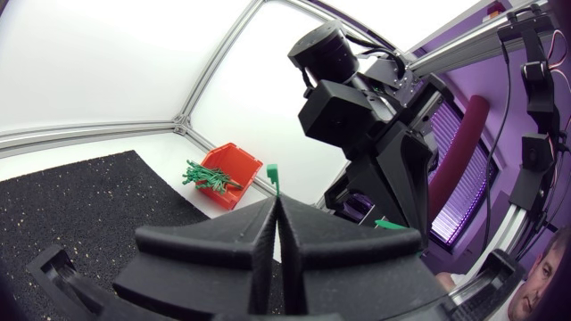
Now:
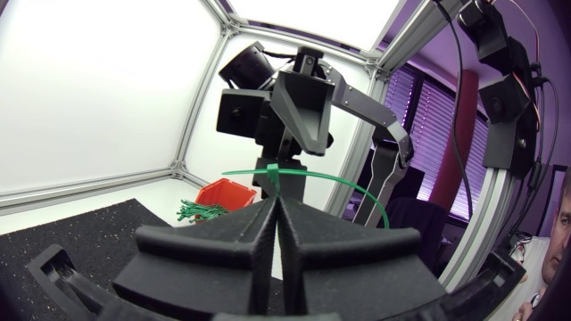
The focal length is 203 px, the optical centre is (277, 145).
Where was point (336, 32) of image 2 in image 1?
[378, 25]
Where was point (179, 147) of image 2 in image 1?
[187, 102]
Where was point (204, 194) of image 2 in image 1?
[211, 157]
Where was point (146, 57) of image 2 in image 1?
[177, 0]
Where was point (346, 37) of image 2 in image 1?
[386, 33]
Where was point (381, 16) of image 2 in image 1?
[429, 25]
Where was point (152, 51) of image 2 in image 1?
out of view
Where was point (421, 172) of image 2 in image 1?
hidden
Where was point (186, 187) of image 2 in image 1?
[188, 144]
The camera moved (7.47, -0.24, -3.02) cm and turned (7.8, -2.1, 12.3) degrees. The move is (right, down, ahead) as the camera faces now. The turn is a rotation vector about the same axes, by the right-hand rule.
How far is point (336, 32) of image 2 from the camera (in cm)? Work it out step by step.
Same point in image 1: (378, 25)
Lens distortion: too large to triangulate
Depth ≈ 65.2 cm
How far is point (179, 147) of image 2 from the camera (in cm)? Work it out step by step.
Same point in image 1: (187, 102)
Lens distortion: too large to triangulate
Depth ≈ 86.9 cm
